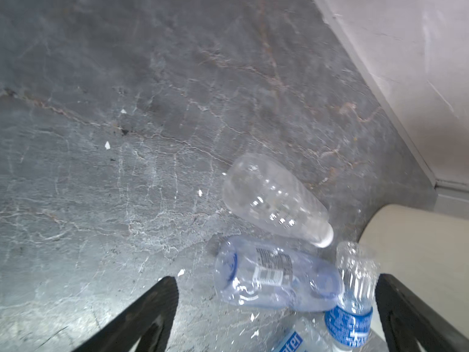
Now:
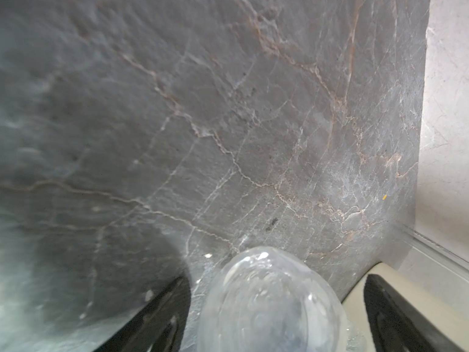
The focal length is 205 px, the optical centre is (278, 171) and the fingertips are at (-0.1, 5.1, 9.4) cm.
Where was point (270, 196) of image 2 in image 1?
[249, 138]
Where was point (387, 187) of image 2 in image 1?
[353, 130]
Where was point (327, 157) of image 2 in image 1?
[280, 112]
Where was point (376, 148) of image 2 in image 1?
[323, 102]
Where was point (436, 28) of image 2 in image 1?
[340, 12]
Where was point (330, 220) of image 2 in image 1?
[304, 157]
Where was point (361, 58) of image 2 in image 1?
[278, 52]
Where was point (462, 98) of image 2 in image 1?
[384, 47]
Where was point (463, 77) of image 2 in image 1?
[374, 34]
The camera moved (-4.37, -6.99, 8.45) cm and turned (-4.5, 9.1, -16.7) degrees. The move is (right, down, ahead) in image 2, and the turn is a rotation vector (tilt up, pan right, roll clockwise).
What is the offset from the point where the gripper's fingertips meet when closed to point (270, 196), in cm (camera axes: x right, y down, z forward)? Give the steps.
Match in image 1: (249, 138)
Lens distortion: small
With the camera's turn undone = (249, 138) rotated by (4.5, -9.1, 16.7) degrees = (228, 108)
Disparity in y = 108 - 196 = -88 px
Pixels from centre = 108 - 171 = -63 px
Depth = (focal length · move down - pixels from centre · move ahead) / disparity = (205 · (-6.99) - (-63) · 8.45) / (-88) = (-1432.95 - (-532.35)) / (-88) = -900.6 / (-88) = 10.2 cm
Right of the camera = (x - centre x) · depth / focal length = (270 - 278) · 10.2 / 205 = -0.4 cm
Down from the camera = (y - centre y) · depth / focal length = (196 - 171) · 10.2 / 205 = 1.2 cm
Offset = (right, down, depth) - fingertips = (-0.4, 1.2, 10.2) - (-0.1, 5.1, 9.4) = (-0.3, -3.9, 0.8) cm
Is that point where the fingertips would close? no
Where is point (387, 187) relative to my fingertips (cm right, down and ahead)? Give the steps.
Match in image 1: (353, 130)
Lens distortion: small
With the camera's turn undone = (353, 130) rotated by (4.5, -9.1, 16.7) degrees = (329, 134)
Disparity in x = 329 - 387 = -58 px
Pixels from centre = 329 - 278 = 51 px
Depth = (focal length · move right - pixels from centre · move ahead) / disparity = (205 · (-4.37) - 51 · 8.45) / (-58) = (-895.85 - 430.95) / (-58) = -1326.8 / (-58) = 22.9 cm
Right of the camera ≈ 12.2 cm
Down from the camera ≈ 1.6 cm
Offset = (right, down, depth) - fingertips = (12.2, 1.6, 22.9) - (-0.1, 5.1, 9.4) = (12.3, -3.5, 13.5) cm
Is that point where the fingertips would close? no
